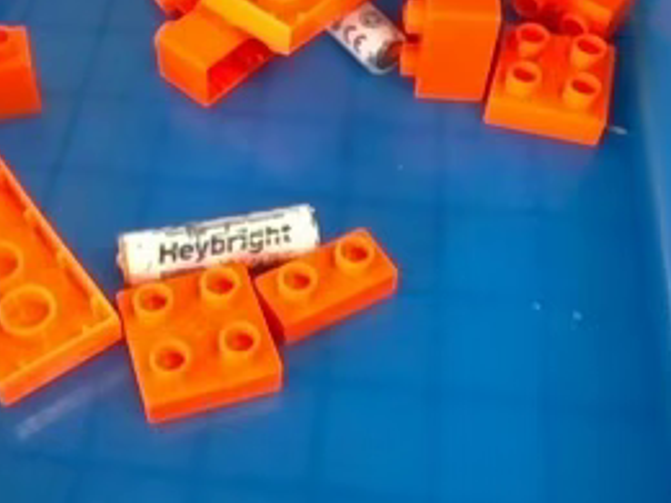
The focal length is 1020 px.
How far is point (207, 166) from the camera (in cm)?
26.0
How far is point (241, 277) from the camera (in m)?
0.227
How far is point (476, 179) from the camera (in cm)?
25.5
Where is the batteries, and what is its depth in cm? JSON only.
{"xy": [220, 241], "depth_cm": 23.1}
